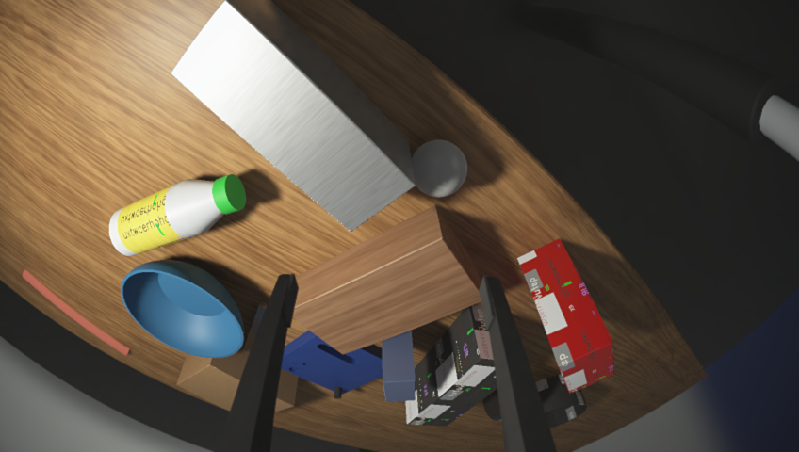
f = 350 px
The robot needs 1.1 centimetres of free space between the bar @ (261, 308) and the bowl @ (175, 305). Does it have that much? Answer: yes
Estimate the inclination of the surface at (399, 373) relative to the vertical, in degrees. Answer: 0
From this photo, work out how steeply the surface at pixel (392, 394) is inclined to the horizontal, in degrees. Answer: 0
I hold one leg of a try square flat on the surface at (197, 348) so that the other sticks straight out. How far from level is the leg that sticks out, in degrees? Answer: 16
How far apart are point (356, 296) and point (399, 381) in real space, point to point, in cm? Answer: 9.8
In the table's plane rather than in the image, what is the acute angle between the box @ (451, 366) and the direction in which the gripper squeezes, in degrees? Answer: 70
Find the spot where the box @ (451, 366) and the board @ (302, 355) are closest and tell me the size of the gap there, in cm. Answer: 3.1
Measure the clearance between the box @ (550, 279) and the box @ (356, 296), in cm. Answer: 4.4
